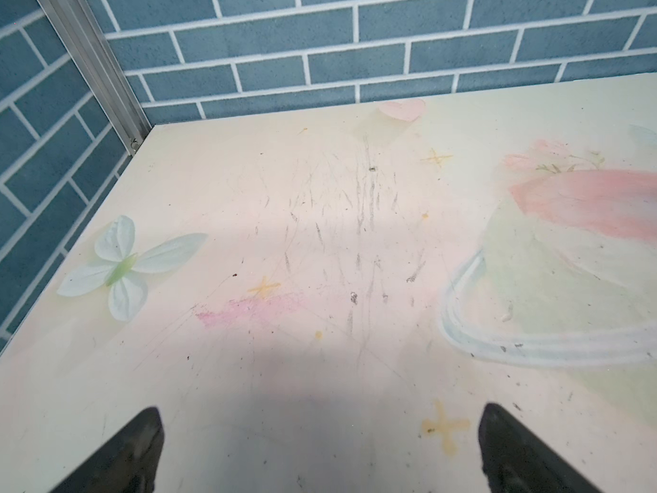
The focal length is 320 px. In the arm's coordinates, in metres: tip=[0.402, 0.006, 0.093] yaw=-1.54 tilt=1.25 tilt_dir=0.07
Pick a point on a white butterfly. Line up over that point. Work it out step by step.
White butterfly: at (646, 136)
Going straight down, the gripper lands at: (334, 481)
Gap right in the image: about 0.296 m
Gap up in the image: about 0.231 m
Image right, in the arm's axes = (cos(yaw), sin(yaw)) = (cos(-1.54), sin(-1.54)) = (0.031, -1.000)
Image up, in the arm's axes = (-sin(yaw), cos(yaw)) = (1.000, 0.031)
Move = gap right * image right + gap up * image up = 0.296 * (0.031, -1.000) + 0.231 * (1.000, 0.031) = (0.240, -0.289) m
Target = tip + move = (0.402, 0.006) + (0.240, -0.289) = (0.642, -0.283) m
Length of the move = sqrt(0.240^2 + (-0.289)^2) = 0.376 m
Lined up before moving (within 0.02 m)? 0.376 >= 0.02, so no
